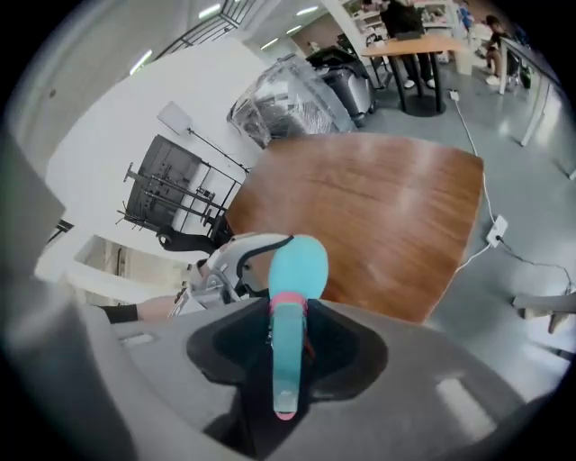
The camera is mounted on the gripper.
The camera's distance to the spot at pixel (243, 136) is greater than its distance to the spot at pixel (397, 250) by 1427 mm.
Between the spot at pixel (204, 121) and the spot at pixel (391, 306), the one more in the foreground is the spot at pixel (391, 306).
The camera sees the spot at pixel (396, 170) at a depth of 264 mm.
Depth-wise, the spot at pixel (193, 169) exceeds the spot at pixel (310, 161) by 978 mm.
